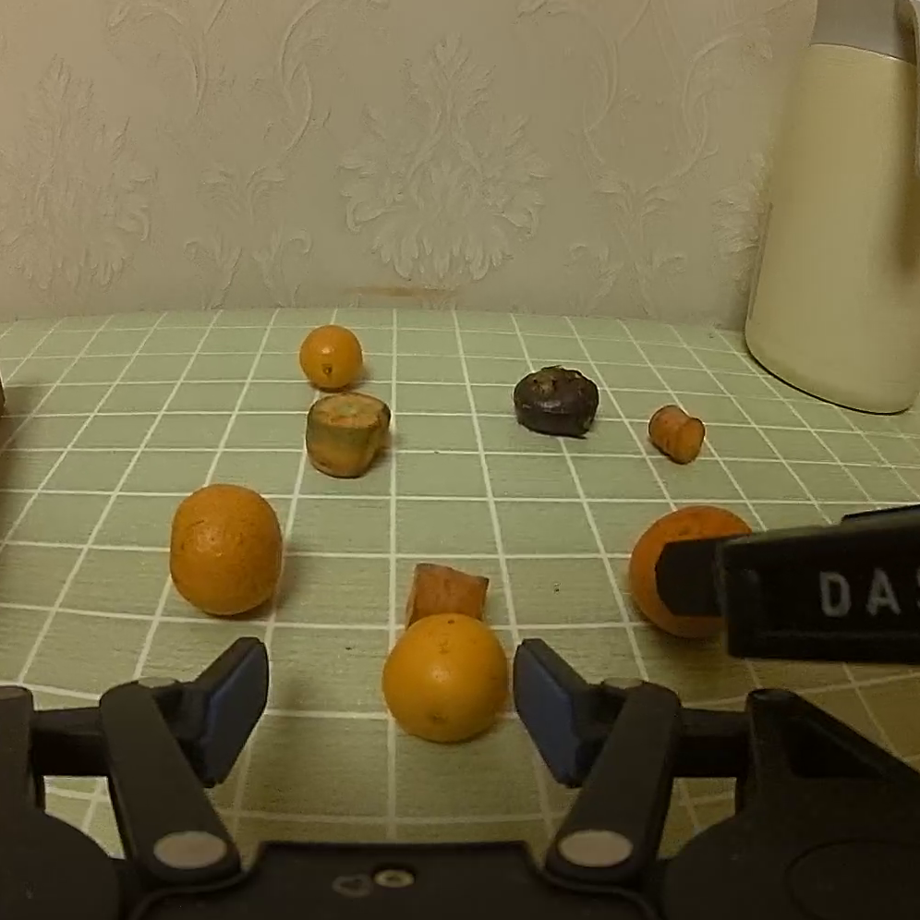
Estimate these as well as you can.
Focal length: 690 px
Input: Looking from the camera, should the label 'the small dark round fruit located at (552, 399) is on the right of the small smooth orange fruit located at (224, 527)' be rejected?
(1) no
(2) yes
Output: (1)
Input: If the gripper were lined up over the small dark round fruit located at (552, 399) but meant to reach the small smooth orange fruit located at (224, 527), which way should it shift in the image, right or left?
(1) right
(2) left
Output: (2)
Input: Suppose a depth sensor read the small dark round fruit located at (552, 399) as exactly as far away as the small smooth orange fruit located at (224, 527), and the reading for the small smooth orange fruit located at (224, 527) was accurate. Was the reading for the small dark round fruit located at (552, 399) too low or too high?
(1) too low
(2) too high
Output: (1)
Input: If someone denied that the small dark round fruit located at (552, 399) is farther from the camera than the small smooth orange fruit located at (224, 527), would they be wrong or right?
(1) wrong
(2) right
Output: (1)
